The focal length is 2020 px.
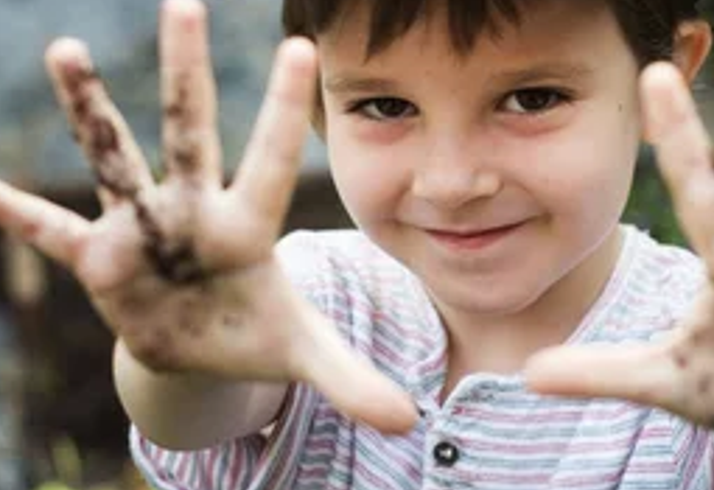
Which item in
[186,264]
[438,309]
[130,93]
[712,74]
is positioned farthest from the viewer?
[130,93]

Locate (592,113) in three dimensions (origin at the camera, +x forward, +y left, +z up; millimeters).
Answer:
(1631, -191, 107)

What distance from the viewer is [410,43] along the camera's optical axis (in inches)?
63.3

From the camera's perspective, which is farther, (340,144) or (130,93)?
(130,93)

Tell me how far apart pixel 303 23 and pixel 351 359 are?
0.38 meters

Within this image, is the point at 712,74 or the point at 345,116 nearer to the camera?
the point at 345,116

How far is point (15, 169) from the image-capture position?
15.8 feet

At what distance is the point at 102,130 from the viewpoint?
4.84ft

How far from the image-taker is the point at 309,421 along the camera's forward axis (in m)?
1.81

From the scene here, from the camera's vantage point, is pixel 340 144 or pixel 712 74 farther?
pixel 712 74

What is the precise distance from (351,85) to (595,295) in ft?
1.10

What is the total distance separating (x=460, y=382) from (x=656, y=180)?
1.01 meters

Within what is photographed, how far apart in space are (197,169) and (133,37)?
412cm

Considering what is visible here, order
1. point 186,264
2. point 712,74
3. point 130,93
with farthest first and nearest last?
point 130,93 > point 712,74 > point 186,264

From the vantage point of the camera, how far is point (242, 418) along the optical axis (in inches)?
67.8

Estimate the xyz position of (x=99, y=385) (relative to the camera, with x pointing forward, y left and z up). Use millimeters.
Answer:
(4050, 508, -277)

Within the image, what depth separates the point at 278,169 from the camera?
147cm

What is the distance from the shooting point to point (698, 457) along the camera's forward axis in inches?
67.4

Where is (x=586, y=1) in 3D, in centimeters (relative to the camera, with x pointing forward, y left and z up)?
(163, -19, 20)

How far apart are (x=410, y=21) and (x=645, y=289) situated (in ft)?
1.27

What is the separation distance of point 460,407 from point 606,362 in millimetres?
349

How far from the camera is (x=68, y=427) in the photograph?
3971mm

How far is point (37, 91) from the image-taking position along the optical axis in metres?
5.33
